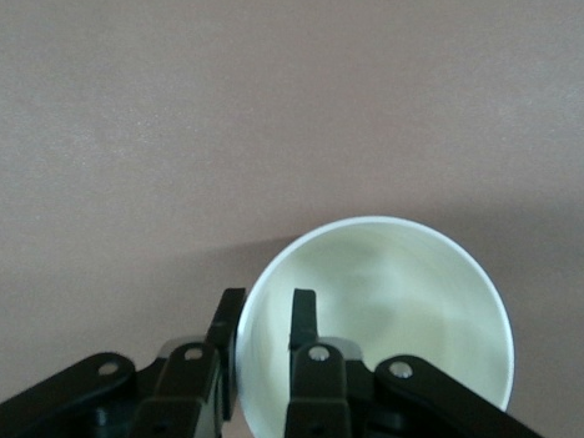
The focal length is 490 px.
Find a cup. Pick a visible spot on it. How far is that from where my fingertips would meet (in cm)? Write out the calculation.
Where the fingertips would meet: at (268, 335), depth ≈ 16.4 cm
Cup: at (401, 291), depth ≈ 19.0 cm
Ahead = object depth - fingertip depth = 19.0 - 16.4 = 2.6 cm
Right of the fingertips ≈ 5.1 cm
Down from the fingertips ≈ -0.8 cm
Distance = sqrt(ahead^2 + right^2 + down^2) = sqrt(2.6^2 + 5.1^2 + (-0.8)^2) = 5.8 cm
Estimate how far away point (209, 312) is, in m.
0.212
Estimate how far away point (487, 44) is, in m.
0.225
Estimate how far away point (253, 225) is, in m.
0.216
